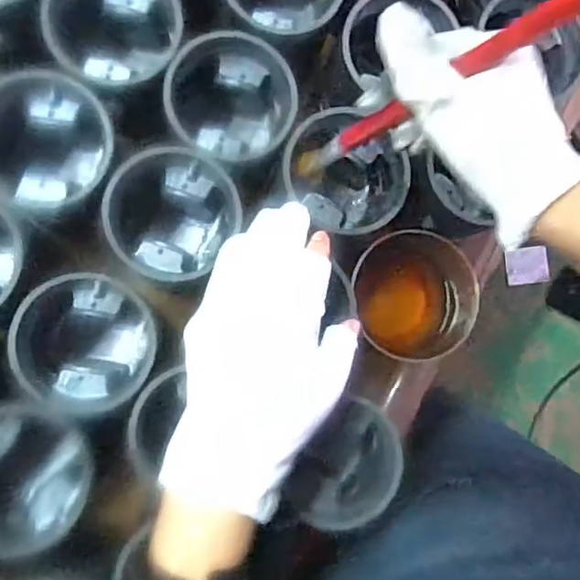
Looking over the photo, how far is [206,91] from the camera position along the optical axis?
45.5cm

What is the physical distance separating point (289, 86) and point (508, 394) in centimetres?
118.2

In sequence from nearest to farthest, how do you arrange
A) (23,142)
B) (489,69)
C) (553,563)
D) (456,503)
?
(489,69)
(553,563)
(23,142)
(456,503)

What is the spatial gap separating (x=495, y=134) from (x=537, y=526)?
28.5 cm

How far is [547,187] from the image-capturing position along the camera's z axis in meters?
0.299

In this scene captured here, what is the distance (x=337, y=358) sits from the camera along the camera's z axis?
361 mm

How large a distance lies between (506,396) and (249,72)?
118.7 cm

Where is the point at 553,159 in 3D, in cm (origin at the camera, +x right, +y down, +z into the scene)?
(13.6, -6.7, 30.3)

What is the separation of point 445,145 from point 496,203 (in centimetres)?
4.1

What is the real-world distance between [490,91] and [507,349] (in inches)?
47.26

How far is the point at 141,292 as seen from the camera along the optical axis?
494 mm

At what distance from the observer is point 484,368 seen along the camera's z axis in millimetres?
1371

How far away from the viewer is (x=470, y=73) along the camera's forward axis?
11.70 inches

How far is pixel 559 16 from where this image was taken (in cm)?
25.9

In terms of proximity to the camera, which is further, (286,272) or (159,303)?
(159,303)

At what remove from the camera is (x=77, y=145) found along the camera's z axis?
0.421 m

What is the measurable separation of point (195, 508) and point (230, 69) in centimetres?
30.2

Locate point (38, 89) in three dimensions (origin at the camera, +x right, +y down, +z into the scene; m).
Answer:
(-0.171, -0.137, 0.401)

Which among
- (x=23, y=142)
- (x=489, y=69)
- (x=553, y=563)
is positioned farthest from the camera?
(x=23, y=142)

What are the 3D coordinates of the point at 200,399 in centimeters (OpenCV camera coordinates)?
(-5.2, 6.4, 34.3)

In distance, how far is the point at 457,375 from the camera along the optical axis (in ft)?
4.418

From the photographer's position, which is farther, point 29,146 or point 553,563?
point 29,146

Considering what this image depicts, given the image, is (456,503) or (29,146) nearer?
(29,146)
